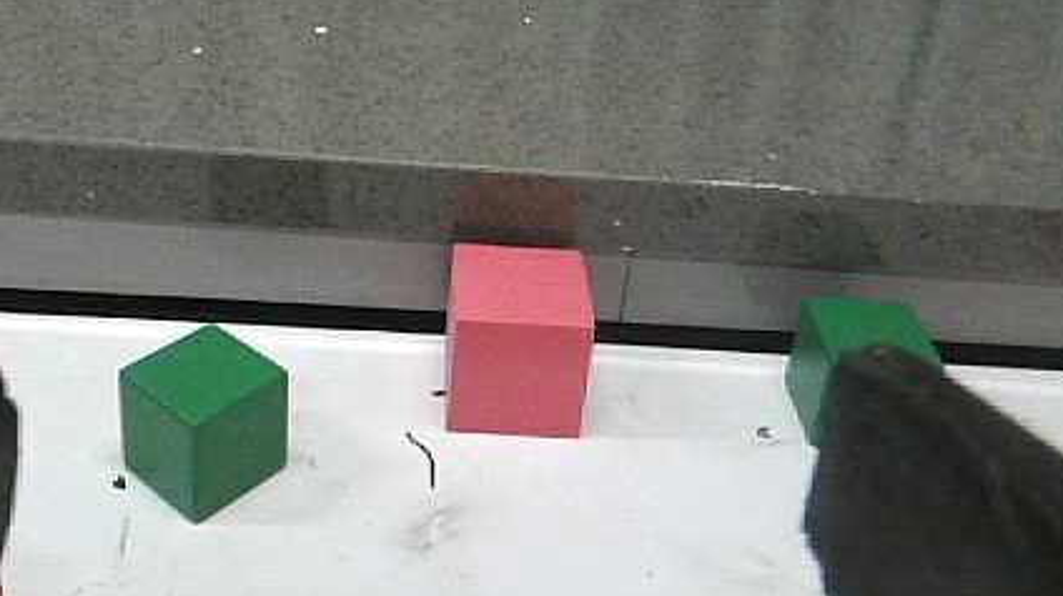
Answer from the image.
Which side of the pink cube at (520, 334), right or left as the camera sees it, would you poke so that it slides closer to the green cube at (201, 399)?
right
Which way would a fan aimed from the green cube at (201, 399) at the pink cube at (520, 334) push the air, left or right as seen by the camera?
right
